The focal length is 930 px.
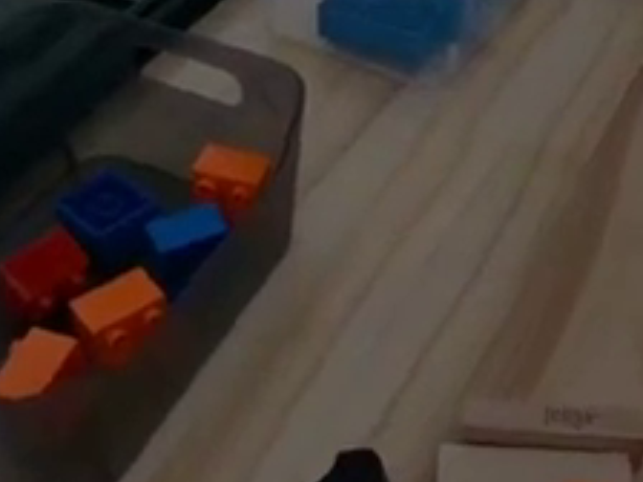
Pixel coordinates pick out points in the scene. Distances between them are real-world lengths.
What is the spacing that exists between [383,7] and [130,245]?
0.661 feet

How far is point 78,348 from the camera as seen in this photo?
37.5 cm

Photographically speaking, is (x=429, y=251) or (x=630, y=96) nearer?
(x=429, y=251)

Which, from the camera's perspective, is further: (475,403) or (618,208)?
(618,208)

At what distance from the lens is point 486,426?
351 mm

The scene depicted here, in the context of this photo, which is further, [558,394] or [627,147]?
[627,147]

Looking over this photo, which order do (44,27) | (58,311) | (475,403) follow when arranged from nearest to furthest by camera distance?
(475,403) < (58,311) < (44,27)

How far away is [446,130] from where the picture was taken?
20.21 inches

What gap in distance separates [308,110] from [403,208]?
0.091 m

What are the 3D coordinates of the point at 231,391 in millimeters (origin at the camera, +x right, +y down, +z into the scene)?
(-36, 63, 395)

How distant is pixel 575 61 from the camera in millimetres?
555

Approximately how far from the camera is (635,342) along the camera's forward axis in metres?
0.406

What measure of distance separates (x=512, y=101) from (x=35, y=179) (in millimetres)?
254

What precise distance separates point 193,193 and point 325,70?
148 mm

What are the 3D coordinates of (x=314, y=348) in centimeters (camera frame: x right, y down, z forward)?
(-0.2, 4.7, 41.0)

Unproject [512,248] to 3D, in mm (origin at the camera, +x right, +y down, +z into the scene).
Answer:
(94, 3, 449)

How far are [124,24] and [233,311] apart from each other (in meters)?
0.138

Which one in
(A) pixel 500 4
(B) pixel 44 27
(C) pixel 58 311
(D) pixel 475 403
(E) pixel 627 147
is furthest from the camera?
(A) pixel 500 4

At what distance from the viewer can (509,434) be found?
35.1cm

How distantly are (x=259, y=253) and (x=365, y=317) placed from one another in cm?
5.4

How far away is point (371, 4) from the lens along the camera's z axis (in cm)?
52.9

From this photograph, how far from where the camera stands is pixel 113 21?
1.457ft

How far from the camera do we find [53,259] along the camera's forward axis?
40.1cm
